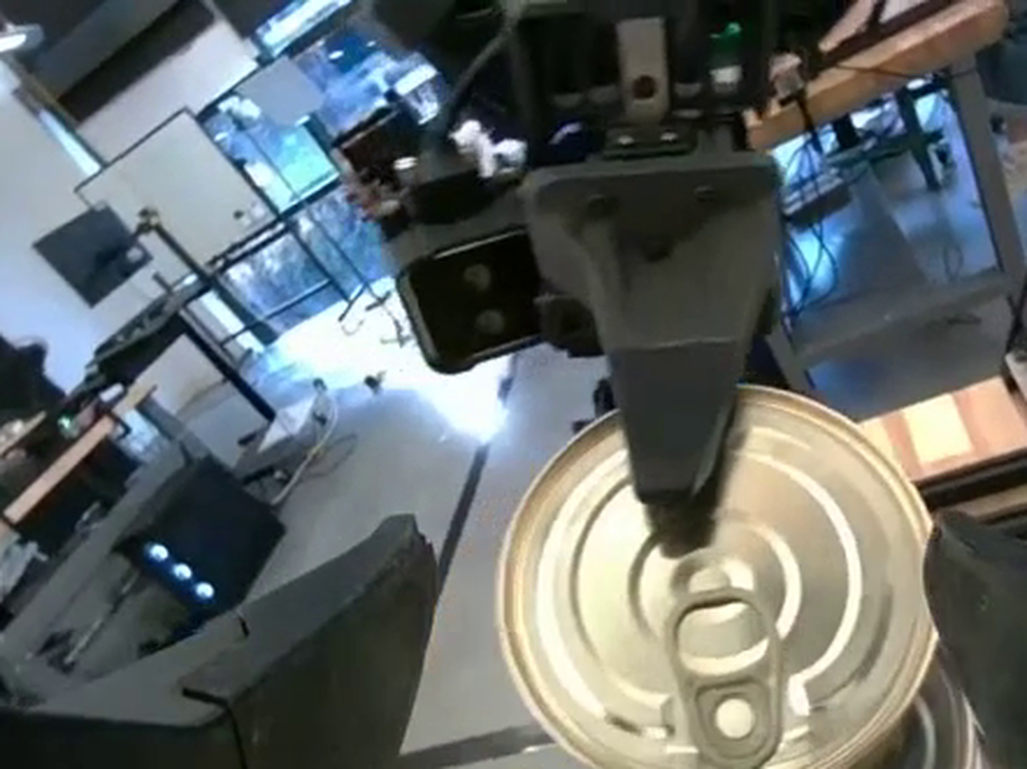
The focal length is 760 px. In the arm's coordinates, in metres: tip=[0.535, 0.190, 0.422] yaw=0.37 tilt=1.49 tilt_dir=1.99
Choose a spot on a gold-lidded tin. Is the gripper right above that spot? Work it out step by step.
Gold-lidded tin: pixel (709, 616)
Going straight down, the gripper lands at: (802, 733)
Offset right in the image: about -0.008 m
Offset up in the image: about 0.019 m
Image right, in the arm's axes = (cos(yaw), sin(yaw)) = (cos(0.37), sin(0.37)) = (0.932, 0.362)
Image up, in the arm's axes = (-sin(yaw), cos(yaw)) = (-0.362, 0.932)
Move = offset right * image right + offset up * image up = -0.008 * (0.932, 0.362) + 0.019 * (-0.362, 0.932) = (-0.014, 0.015) m
Target = tip + move = (0.535, 0.190) + (-0.014, 0.015) = (0.521, 0.205) m
Length of the move = sqrt((-0.014)^2 + 0.015^2) = 0.021 m
Lined up (within 0.02 m)? 0.021 >= 0.02, so no
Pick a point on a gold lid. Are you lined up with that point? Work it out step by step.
Gold lid: pixel (605, 609)
Going straight down, the gripper lands at: (802, 733)
Offset right in the image: about -0.025 m
Offset up in the image: about 0.023 m
Image right, in the arm's axes = (cos(yaw), sin(yaw)) = (cos(0.37), sin(0.37)) = (0.932, 0.362)
Image up, in the arm's axes = (-sin(yaw), cos(yaw)) = (-0.362, 0.932)
Move = offset right * image right + offset up * image up = -0.025 * (0.932, 0.362) + 0.023 * (-0.362, 0.932) = (-0.032, 0.012) m
Target = tip + move = (0.535, 0.190) + (-0.032, 0.012) = (0.503, 0.202) m
Length of the move = sqrt((-0.032)^2 + 0.012^2) = 0.034 m
Lined up (within 0.02 m)? 0.034 >= 0.02, so no
